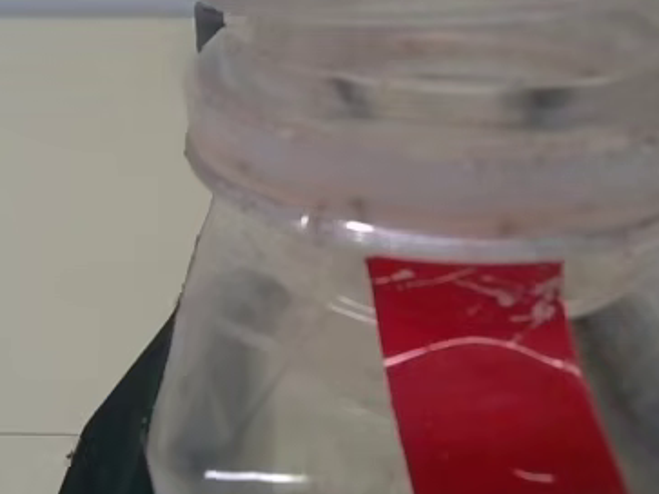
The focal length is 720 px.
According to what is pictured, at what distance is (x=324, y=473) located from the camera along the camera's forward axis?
0.074 m

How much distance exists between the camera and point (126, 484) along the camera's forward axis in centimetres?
7.0

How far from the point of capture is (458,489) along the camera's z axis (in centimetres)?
7.0

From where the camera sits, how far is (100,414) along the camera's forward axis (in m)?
0.085

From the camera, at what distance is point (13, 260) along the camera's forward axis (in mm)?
289

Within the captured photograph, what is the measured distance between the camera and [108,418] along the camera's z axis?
83 mm

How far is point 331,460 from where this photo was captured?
76 millimetres

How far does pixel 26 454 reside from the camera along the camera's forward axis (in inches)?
8.23

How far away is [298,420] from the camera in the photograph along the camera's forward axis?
8.3 centimetres
